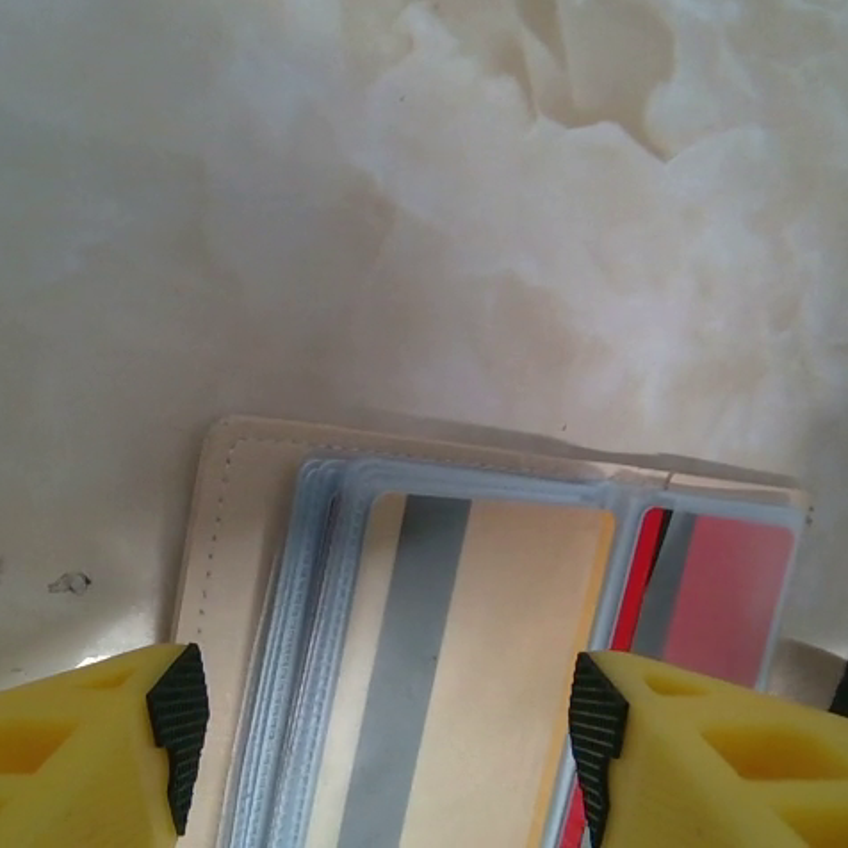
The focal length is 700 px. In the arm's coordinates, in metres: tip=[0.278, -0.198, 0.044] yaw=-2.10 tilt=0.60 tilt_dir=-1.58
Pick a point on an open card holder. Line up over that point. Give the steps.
Open card holder: pixel (227, 528)
Going straight down, the gripper lands at: (315, 615)
Gap right in the picture: about -0.011 m
Gap up in the picture: about 0.015 m
Picture right, in the arm's axes = (cos(yaw), sin(yaw)) = (cos(-2.10), sin(-2.10)) = (-0.505, -0.863)
Picture up, in the arm's axes = (-sin(yaw), cos(yaw)) = (0.863, -0.505)
Move = gap right * picture right + gap up * picture up = -0.011 * (-0.505, -0.863) + 0.015 * (0.863, -0.505) = (0.018, 0.002) m
Goal = tip + move = (0.278, -0.198) + (0.018, 0.002) = (0.296, -0.196) m
Length of the move = sqrt(0.018^2 + 0.002^2) = 0.018 m
Lined up already (within 0.02 m)? 0.018 < 0.02, so yes
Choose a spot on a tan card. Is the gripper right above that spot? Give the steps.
Tan card: pixel (512, 652)
Going straight down, the gripper lands at: (315, 615)
Gap right in the picture: about 0.040 m
Gap up in the picture: about -0.016 m
Picture right, in the arm's axes = (cos(yaw), sin(yaw)) = (cos(-2.10), sin(-2.10)) = (-0.505, -0.863)
Picture up, in the arm's axes = (-sin(yaw), cos(yaw)) = (0.863, -0.505)
Move = gap right * picture right + gap up * picture up = 0.040 * (-0.505, -0.863) + (-0.016) * (0.863, -0.505) = (-0.034, -0.026) m
Goal = tip + move = (0.278, -0.198) + (-0.034, -0.026) = (0.244, -0.224) m
Length of the move = sqrt((-0.034)^2 + (-0.026)^2) = 0.043 m
Lined up (within 0.02 m)? 0.043 >= 0.02, so no
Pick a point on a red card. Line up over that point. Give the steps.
Red card: pixel (725, 590)
Going straight down, the gripper lands at: (315, 615)
Gap right in the picture: about 0.103 m
Gap up in the picture: about -0.015 m, ignoring height (the point only appears above the landing spot because of the viewpoint)
Picture right, in the arm's axes = (cos(yaw), sin(yaw)) = (cos(-2.10), sin(-2.10)) = (-0.505, -0.863)
Picture up, in the arm's axes = (-sin(yaw), cos(yaw)) = (0.863, -0.505)
Move = gap right * picture right + gap up * picture up = 0.103 * (-0.505, -0.863) + (-0.015) * (0.863, -0.505) = (-0.065, -0.081) m
Goal = tip + move = (0.278, -0.198) + (-0.065, -0.081) = (0.213, -0.279) m
Length of the move = sqrt((-0.065)^2 + (-0.081)^2) = 0.104 m
Lined up already (within 0.02 m)? 0.104 >= 0.02, so no
